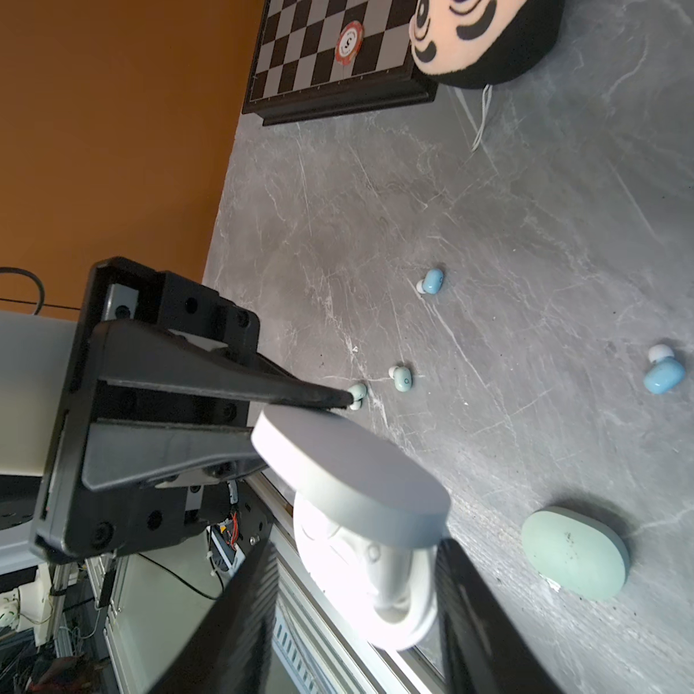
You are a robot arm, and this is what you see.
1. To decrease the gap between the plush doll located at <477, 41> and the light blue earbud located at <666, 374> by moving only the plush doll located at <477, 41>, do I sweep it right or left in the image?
right
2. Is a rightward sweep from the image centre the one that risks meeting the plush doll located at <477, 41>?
yes
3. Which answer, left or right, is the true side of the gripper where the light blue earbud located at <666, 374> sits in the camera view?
right
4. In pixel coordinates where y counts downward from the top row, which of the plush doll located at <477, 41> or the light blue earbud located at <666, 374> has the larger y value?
the light blue earbud
